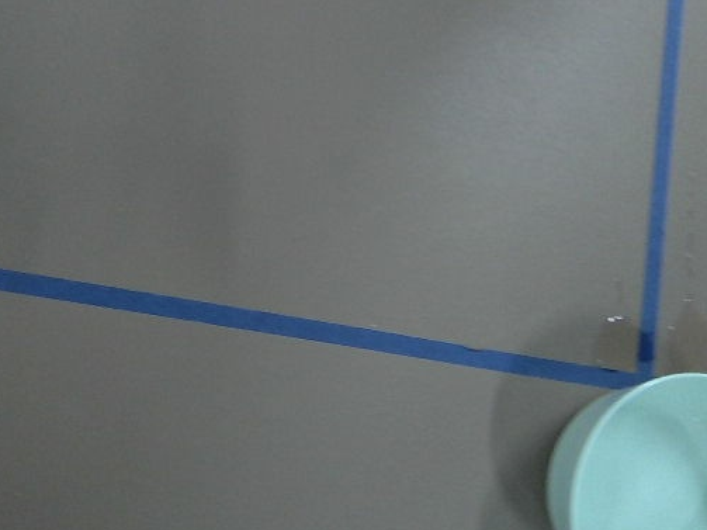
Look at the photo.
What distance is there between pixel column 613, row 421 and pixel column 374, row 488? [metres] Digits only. 0.122
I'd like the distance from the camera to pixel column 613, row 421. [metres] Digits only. 0.326
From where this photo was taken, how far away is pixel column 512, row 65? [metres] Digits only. 0.348
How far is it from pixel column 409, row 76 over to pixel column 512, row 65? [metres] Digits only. 0.058
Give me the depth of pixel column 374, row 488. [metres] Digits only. 0.308
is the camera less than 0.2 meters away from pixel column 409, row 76 No.
